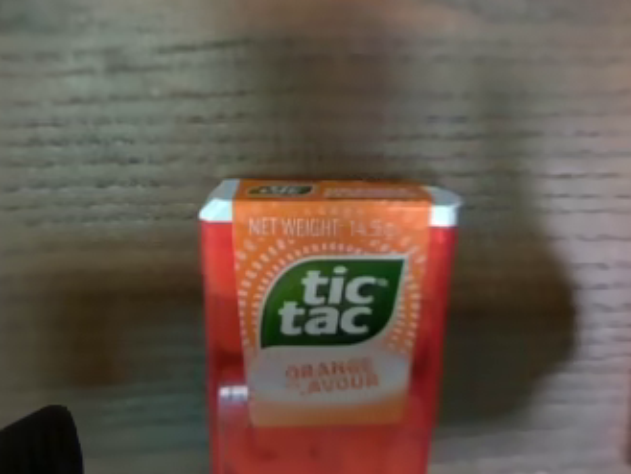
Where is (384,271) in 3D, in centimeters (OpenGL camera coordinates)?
(1.0, -0.5, -9.1)

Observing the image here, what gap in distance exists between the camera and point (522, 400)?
11.6 cm

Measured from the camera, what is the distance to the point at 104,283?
0.345 feet

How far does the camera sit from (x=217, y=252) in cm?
9.0

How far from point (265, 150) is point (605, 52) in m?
0.058

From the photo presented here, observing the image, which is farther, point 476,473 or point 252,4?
point 476,473

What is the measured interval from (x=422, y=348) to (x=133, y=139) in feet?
0.182

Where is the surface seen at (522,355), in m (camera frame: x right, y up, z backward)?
(0.039, -0.022, -0.113)

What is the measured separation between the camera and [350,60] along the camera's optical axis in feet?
0.317

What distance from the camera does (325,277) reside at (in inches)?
3.59

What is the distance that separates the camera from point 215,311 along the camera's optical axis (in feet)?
0.305

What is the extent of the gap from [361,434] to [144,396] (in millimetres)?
39

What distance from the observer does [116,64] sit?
0.313 ft

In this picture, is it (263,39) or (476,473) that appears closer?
(263,39)

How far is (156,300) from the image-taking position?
106mm

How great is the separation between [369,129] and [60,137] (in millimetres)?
48

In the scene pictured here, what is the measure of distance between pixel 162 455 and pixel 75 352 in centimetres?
2.5

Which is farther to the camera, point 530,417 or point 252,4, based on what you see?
point 530,417

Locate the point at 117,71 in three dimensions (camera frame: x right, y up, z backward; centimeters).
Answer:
(-3.0, 2.5, -9.6)

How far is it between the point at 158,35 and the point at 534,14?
0.192 ft

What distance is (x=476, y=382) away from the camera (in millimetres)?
114
